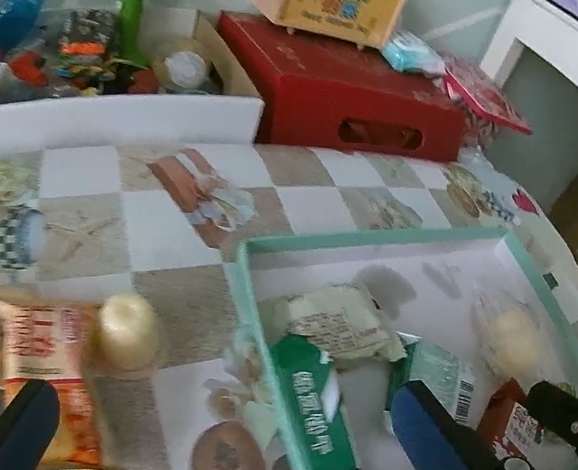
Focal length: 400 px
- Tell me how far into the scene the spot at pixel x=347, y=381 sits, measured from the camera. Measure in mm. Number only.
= 227
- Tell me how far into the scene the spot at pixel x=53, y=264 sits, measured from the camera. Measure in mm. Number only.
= 213
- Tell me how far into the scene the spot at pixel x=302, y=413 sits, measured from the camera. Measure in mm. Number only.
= 163
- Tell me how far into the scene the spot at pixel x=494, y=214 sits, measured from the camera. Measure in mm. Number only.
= 424
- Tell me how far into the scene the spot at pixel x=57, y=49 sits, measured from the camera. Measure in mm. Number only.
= 412
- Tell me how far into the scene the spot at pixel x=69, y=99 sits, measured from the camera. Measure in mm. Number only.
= 277
